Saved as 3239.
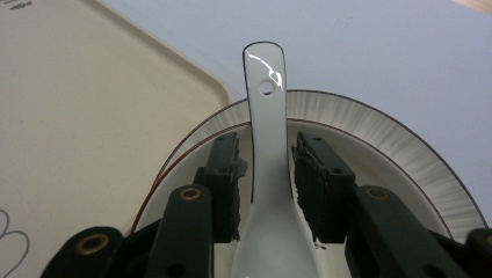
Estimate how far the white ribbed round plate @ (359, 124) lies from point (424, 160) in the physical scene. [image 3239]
43 mm

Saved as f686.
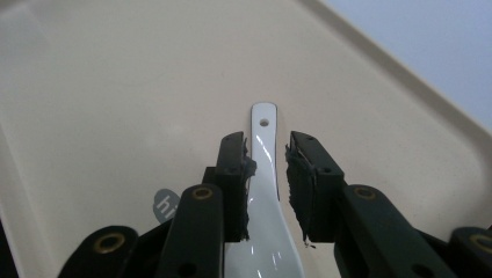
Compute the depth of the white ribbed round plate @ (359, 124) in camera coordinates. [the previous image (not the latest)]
171 mm

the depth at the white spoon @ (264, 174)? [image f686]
160 mm

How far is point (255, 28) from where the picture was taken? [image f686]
209 mm

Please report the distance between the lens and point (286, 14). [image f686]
211 mm

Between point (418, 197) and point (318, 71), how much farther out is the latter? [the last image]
38 mm

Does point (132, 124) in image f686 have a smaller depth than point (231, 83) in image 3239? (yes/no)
yes

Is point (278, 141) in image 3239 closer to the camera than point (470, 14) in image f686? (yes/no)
yes

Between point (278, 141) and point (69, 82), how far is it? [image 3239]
202 mm

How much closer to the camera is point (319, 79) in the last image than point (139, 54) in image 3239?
35 mm

